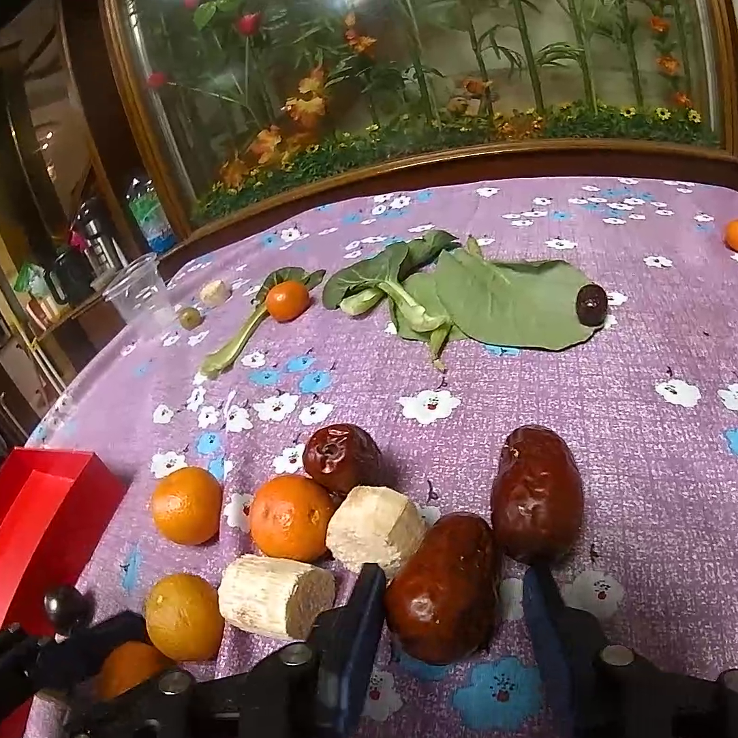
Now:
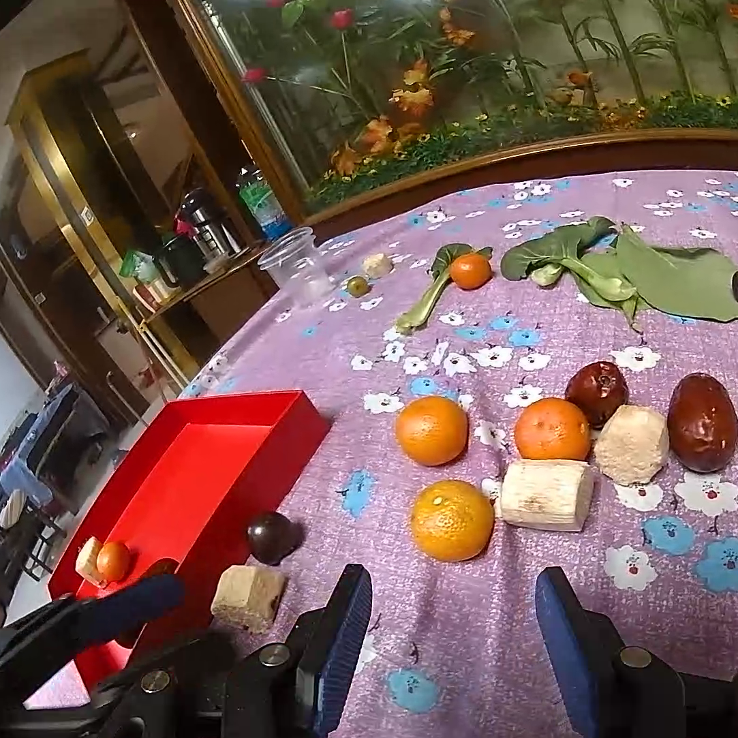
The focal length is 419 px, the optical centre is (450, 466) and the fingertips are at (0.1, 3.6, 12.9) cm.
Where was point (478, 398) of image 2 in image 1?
[241, 465]
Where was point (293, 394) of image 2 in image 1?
[86, 456]
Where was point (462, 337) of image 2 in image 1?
[254, 383]
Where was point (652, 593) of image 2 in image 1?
[394, 726]
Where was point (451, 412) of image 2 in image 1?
[198, 489]
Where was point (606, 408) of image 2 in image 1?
[343, 486]
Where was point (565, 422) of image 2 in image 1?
[291, 510]
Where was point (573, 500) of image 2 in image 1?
[281, 616]
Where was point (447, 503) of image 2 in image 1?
[165, 604]
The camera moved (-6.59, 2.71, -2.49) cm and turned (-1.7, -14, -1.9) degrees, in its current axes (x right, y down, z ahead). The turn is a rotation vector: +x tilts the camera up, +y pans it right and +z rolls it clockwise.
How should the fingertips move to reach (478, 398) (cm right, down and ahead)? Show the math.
Match in image 1: (241, 465)
Lens distortion: too large to triangulate
Depth by eye ≈ 22.1 cm
Right of the camera = (x - centre x) * depth / focal length = (478 - 450) * 22.1 / 419 = 1.5 cm
Down from the camera = (y - centre y) * depth / focal length = (398 - 466) * 22.1 / 419 = -3.6 cm
From the fingertips = (right, down, depth) - fingertips = (1.5, -3.6, 22.1) - (0.1, 3.6, 12.9) = (1.4, -7.2, 9.2) cm
Would closing now pinch that exact spot? no
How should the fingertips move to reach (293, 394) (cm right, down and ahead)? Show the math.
Match in image 1: (86, 456)
Lens distortion: too large to triangulate
Depth by eye ≈ 24.9 cm
Right of the camera ≈ -10.0 cm
Down from the camera ≈ -4.6 cm
From the fingertips = (right, down, depth) - fingertips = (-10.0, -4.6, 24.9) - (0.1, 3.6, 12.9) = (-10.1, -8.2, 12.0) cm
Would closing now pinch that exact spot? no
